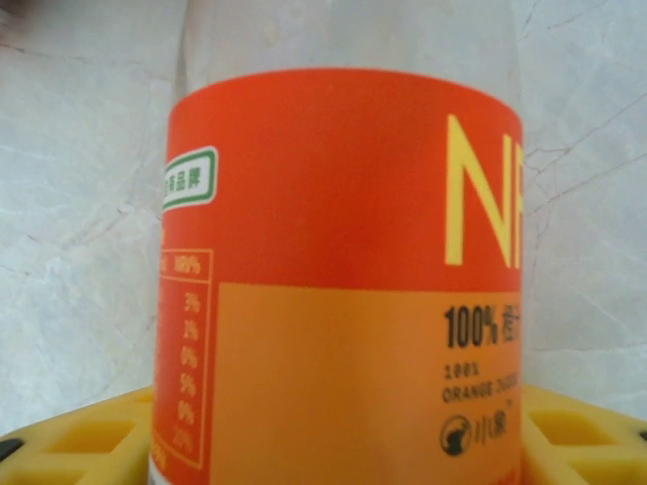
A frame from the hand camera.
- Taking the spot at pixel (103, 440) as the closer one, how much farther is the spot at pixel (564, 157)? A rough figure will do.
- roughly 20 mm
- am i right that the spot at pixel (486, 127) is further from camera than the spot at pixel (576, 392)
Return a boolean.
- false
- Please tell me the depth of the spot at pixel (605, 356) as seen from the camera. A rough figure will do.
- roughly 89 mm
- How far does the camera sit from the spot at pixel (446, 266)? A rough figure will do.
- roughly 50 mm
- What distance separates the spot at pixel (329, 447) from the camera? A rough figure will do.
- roughly 47 mm
